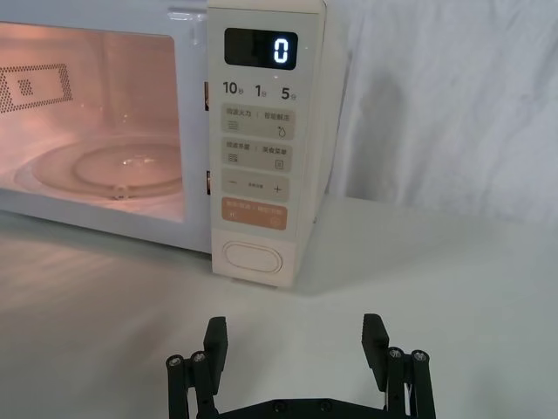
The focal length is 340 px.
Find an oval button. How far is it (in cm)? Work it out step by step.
Pixel: (250, 257)
Opposite edges: (223, 251), (281, 263)
Span in the image = √((281 − 223)² + (263 − 251)²) = 59 px
Physical span ≈ 5.6 cm
Depth = focal length × physical span / span in the image = 340 × 5.6 / 59 = 32.3 cm
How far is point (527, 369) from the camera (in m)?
0.282
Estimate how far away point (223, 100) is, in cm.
26.0
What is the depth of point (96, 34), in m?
0.541
